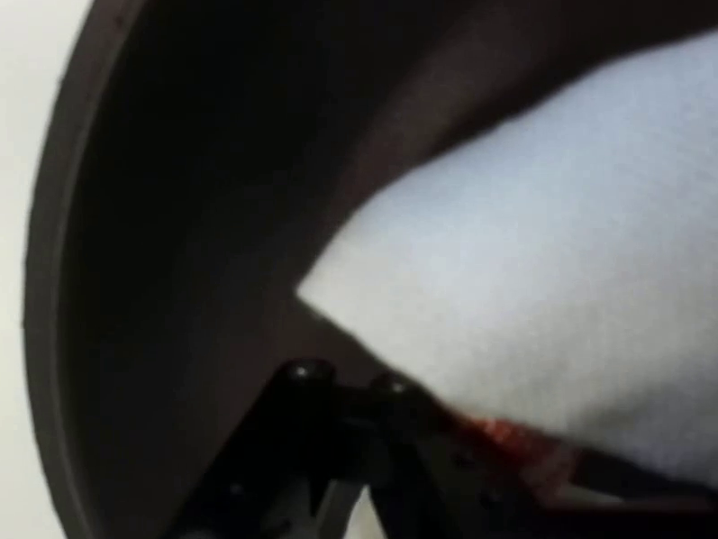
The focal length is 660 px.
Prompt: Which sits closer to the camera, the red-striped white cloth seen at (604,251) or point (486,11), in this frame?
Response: The red-striped white cloth seen at (604,251) is closer.

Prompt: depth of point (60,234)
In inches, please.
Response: Roughly 5.4 in.

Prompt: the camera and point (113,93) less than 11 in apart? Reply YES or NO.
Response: YES

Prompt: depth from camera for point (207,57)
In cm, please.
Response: It's 13.4 cm away.

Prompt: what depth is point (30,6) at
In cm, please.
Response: I'd estimate 16.1 cm.

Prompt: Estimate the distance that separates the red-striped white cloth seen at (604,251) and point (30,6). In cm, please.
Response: Looks like 14.3 cm.

